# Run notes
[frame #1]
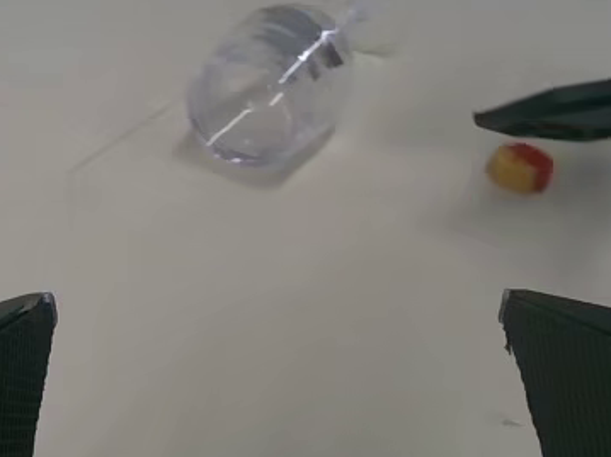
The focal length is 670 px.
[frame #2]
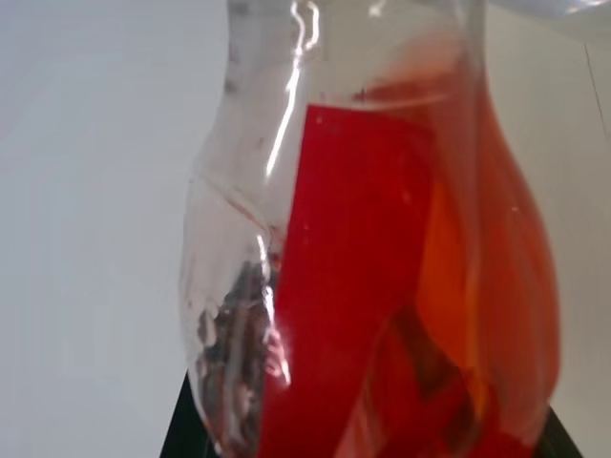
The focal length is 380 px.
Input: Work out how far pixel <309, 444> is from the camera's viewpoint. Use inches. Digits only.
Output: 2.1
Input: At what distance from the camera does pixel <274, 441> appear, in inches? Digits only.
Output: 2.2
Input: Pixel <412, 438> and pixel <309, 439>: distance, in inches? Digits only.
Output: 0.6
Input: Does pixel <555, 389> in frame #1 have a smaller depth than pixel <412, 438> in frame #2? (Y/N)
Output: N
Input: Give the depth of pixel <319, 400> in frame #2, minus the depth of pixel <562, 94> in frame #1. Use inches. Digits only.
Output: -8.8
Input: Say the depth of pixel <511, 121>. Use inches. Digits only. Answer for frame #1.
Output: 11.4
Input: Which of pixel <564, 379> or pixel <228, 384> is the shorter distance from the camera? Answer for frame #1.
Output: pixel <564, 379>
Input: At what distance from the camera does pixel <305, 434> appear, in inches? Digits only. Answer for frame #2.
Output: 2.2
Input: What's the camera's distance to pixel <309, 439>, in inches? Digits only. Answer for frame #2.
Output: 2.2
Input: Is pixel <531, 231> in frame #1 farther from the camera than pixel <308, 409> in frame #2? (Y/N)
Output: Y
